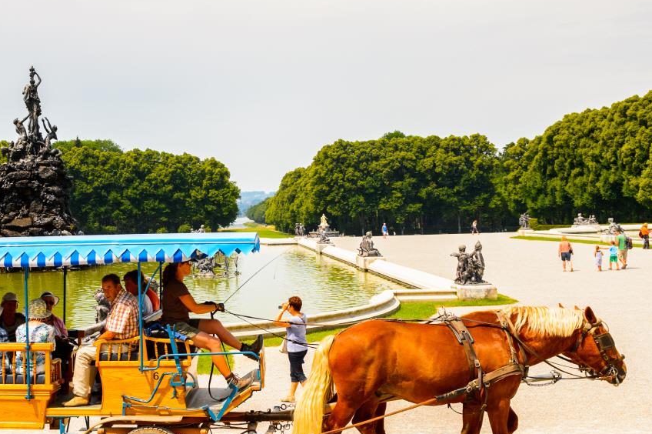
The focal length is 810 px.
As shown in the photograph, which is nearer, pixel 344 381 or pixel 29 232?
pixel 344 381

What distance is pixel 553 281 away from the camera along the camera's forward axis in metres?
31.5

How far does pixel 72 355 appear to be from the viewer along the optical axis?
8.36 m

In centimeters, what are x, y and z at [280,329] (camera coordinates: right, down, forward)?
(-103, 254, 1817)

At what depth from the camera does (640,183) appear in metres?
80.5

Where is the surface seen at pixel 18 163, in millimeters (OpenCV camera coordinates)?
(-19942, -3509, 51239)

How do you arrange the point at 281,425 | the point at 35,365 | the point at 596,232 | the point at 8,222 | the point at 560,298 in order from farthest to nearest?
the point at 596,232 → the point at 8,222 → the point at 560,298 → the point at 281,425 → the point at 35,365

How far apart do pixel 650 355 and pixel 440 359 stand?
9062 millimetres

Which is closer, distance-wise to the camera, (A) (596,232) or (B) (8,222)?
(B) (8,222)

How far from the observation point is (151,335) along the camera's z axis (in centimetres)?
794

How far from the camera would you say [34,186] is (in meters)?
50.5

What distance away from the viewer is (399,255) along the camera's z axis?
5302 cm

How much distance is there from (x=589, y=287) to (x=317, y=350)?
22267 millimetres

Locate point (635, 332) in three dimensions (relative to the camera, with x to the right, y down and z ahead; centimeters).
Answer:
(664, 253, 1825)

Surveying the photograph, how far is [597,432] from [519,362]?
294 centimetres

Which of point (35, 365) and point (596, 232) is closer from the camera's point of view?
point (35, 365)

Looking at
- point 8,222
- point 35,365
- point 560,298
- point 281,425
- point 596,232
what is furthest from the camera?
point 596,232

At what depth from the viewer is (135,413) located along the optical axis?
762 cm

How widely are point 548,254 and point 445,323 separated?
42550 millimetres

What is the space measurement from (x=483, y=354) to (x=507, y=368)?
0.90ft

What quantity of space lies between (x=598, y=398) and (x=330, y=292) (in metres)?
17.8

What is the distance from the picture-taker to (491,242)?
71455 millimetres

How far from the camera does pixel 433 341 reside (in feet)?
26.7
